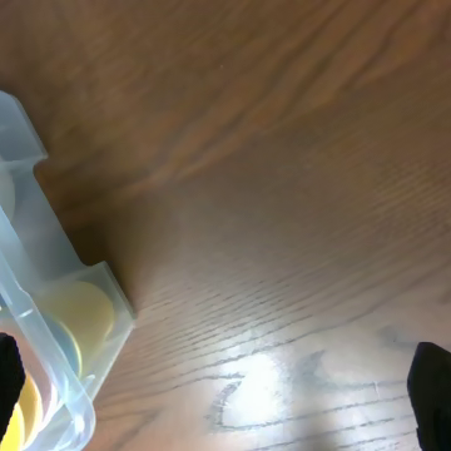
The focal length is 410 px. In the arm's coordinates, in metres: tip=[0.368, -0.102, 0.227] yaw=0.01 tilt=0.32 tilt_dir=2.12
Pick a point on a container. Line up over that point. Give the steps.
Container: pixel (0, 214)
Where the gripper would land: (260, 221)
Offset right in the image ≈ -0.142 m
Offset up in the image ≈ 0.017 m
Image right, in the arm's axes = (cos(yaw), sin(yaw)) = (cos(0.01), sin(0.01)) = (1.000, 0.010)
Image up, in the arm's axes = (-sin(yaw), cos(yaw)) = (-0.010, 1.000)
Move = offset right * image right + offset up * image up = -0.142 * (1.000, 0.010) + 0.017 * (-0.010, 1.000) = (-0.142, 0.016) m
New position = tip + move = (0.368, -0.102) + (-0.142, 0.016) = (0.226, -0.086) m
Length of the move = sqrt((-0.142)^2 + 0.016^2) = 0.143 m
Lined up before moving (within 0.02 m)? 0.143 >= 0.02, so no
